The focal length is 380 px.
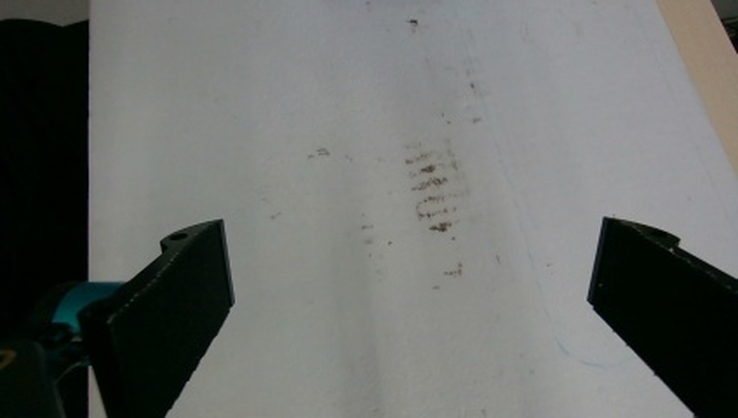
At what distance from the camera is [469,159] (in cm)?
29.5

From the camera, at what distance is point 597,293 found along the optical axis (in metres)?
0.095

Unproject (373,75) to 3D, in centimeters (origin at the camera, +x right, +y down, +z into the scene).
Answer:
(0.4, -10.7, 30.6)

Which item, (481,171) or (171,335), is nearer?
(171,335)

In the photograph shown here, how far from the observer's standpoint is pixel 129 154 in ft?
0.887

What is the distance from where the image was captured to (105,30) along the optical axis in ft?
0.967

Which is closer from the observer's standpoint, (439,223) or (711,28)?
(439,223)

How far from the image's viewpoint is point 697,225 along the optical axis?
0.299 meters

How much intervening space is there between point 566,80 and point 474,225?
15.9cm

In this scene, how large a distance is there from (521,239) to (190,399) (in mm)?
249

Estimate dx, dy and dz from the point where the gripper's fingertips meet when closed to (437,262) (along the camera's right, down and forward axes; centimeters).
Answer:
(4.1, 3.2, 15.9)

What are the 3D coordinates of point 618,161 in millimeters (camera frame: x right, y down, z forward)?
(205, -39, 308)

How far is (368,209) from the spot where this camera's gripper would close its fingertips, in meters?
0.164

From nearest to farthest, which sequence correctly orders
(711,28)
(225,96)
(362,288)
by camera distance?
(362,288) < (225,96) < (711,28)

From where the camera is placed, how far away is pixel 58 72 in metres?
0.367

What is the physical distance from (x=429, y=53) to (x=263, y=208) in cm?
18.7

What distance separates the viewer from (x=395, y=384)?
0.813 feet

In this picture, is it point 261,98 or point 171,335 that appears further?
point 261,98

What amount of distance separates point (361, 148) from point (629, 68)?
25.5cm

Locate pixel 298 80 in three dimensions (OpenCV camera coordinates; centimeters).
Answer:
(-5.5, -10.1, 29.9)

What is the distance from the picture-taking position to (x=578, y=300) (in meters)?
0.274

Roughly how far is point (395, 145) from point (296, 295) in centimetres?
13.3

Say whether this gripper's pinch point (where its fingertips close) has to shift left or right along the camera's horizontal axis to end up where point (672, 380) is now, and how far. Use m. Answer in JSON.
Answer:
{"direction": "right", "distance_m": 0.051}

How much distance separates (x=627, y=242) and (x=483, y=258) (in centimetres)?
19.5

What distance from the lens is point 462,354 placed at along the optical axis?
0.257 metres

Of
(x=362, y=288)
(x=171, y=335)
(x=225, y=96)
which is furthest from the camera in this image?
(x=225, y=96)

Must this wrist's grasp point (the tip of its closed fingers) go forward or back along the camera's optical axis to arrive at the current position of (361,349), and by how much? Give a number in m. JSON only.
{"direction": "forward", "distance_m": 0.139}
